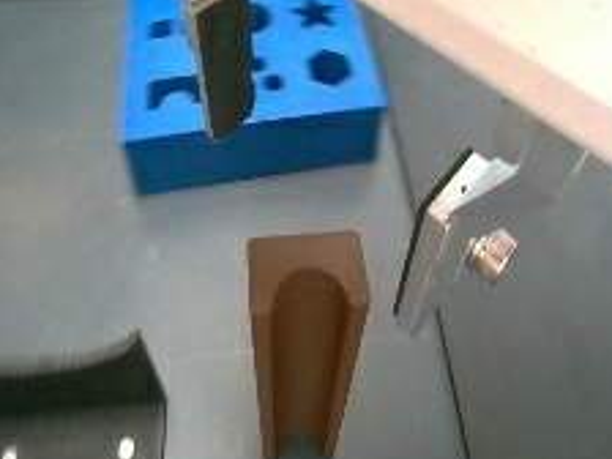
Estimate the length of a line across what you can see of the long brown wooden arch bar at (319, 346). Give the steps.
Actual size ≈ 4.5 cm
Edge pixels: (256, 352), (359, 343)
Size in the image = √((359 − 256)² + (352 − 343)²) = 103 px
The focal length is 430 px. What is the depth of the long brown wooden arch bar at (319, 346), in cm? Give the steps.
Distance from the camera = focal length × actual size / size in the image = 430 × 4.5 / 103 = 18.8 cm
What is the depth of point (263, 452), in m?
0.273
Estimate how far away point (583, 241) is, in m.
0.264
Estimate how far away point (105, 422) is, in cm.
29.1
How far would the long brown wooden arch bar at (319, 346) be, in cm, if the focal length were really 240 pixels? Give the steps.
Distance from the camera = focal length × actual size / size in the image = 240 × 4.5 / 103 = 10.5 cm
